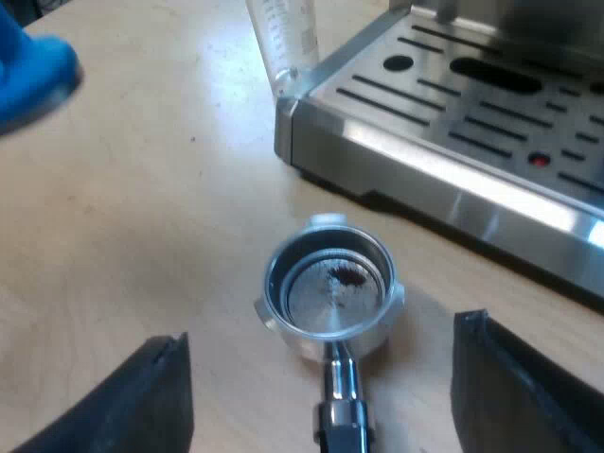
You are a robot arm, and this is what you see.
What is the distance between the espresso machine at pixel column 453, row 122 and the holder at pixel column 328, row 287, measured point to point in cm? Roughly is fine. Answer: 12
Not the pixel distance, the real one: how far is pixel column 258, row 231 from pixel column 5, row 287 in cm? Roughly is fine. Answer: 16
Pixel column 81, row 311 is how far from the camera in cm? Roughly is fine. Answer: 34
